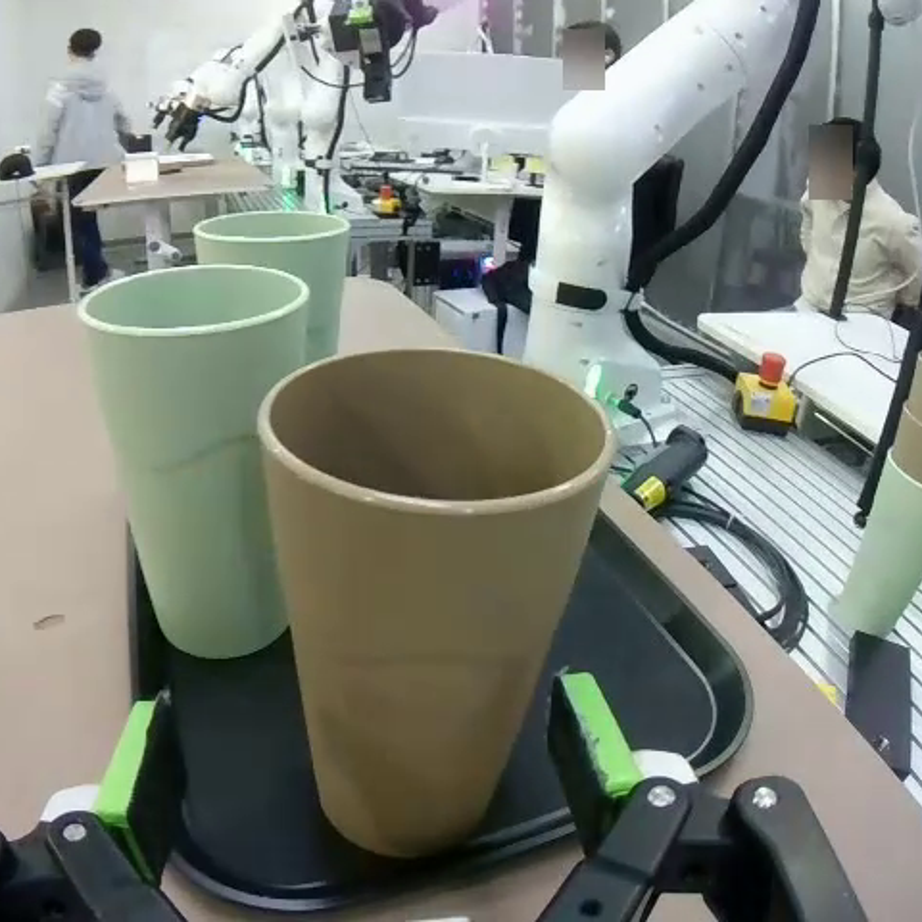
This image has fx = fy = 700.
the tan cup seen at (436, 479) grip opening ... 7.1 centimeters
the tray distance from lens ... 22.3 centimeters
